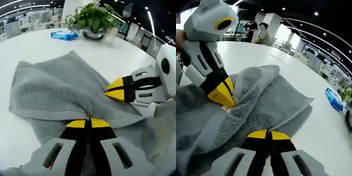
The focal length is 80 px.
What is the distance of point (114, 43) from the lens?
2.040 ft

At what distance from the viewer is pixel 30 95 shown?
0.344 feet

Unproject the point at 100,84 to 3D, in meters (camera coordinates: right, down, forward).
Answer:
(0.028, -0.008, 0.178)

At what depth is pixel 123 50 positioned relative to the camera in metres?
0.53

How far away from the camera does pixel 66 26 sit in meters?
2.40

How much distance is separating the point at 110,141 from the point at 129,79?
0.13 m

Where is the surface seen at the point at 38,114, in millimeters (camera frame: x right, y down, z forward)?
(-74, 39, 97)

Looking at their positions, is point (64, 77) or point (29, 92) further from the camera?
point (64, 77)

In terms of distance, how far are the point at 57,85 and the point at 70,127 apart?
0.237ft

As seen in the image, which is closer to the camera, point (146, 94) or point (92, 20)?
point (146, 94)

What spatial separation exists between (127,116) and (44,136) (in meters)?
0.14

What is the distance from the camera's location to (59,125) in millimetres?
100

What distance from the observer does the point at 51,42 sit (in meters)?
0.34

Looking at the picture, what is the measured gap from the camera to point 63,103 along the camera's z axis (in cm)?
11.8

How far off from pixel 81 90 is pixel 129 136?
0.12 meters

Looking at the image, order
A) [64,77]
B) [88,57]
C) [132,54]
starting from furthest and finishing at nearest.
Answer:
[132,54] → [88,57] → [64,77]

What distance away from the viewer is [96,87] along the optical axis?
17.2 cm

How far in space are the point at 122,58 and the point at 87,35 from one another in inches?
12.14

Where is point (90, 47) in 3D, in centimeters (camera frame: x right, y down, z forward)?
(1.4, -20.8, 37.2)

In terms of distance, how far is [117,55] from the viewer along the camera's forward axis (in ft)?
1.28

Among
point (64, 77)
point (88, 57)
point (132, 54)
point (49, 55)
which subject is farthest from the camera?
point (132, 54)

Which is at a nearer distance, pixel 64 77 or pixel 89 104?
pixel 89 104

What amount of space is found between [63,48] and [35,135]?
328mm
